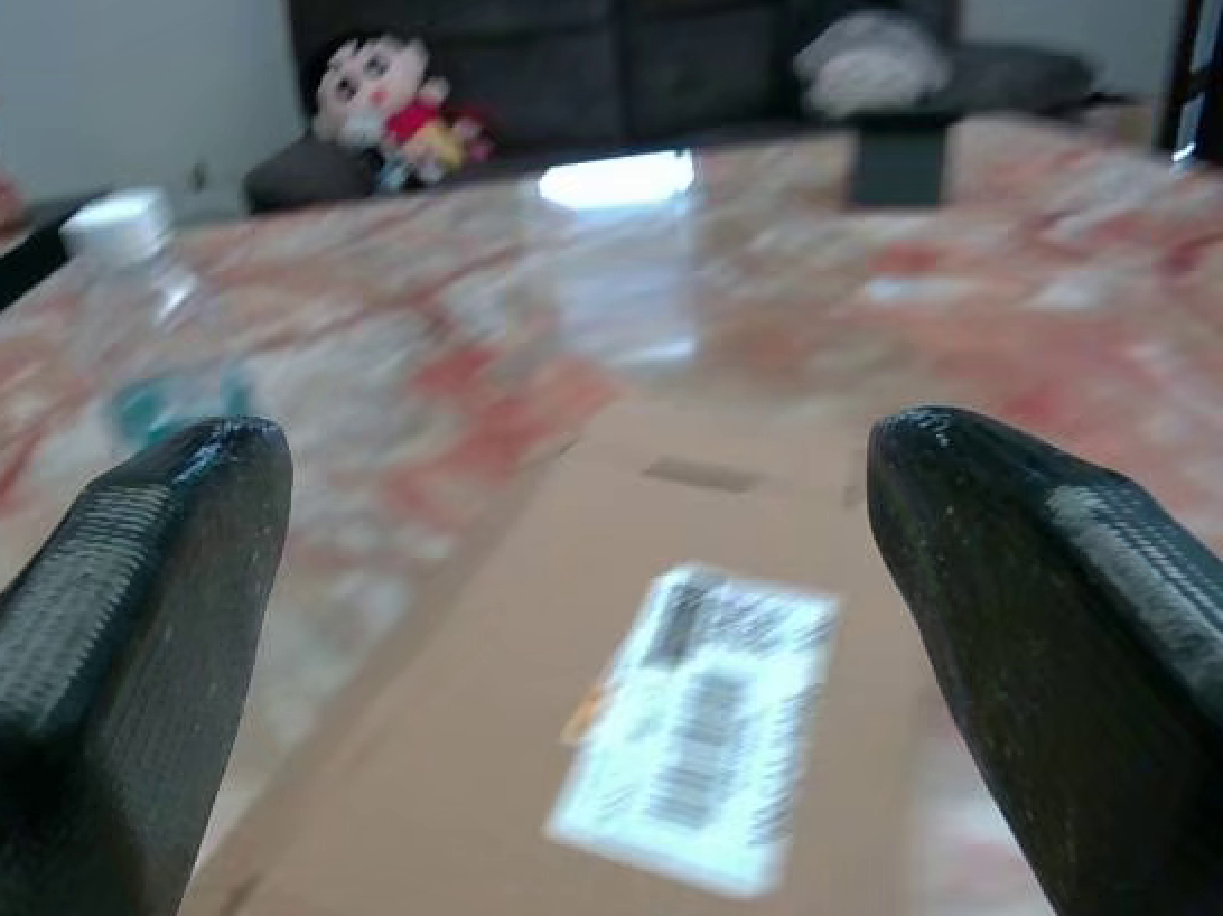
Input: I'd like to know the width of the label.
A) 3.8 centimetres
B) 5.5 centimetres
Output: B
Input: The label — depth?
A) 23.9 centimetres
B) 35.0 centimetres
Output: A
